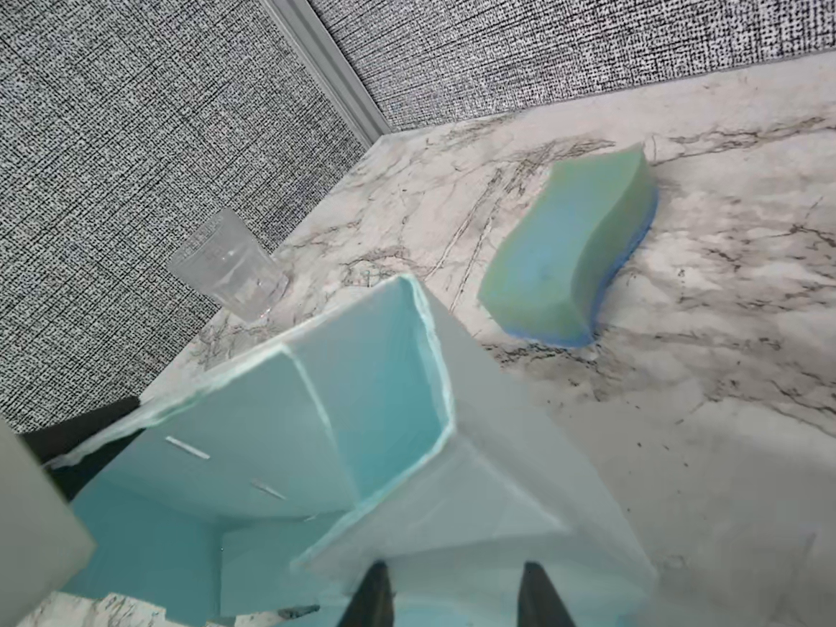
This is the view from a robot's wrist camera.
Query: Please report the distance between the lens and the green curved sponge.
Result: Around 24.5 centimetres.
Query: Width of the green curved sponge please.
Result: Around 6.0 centimetres.
Query: Need the green curved sponge's length.
Result: Around 11.2 centimetres.
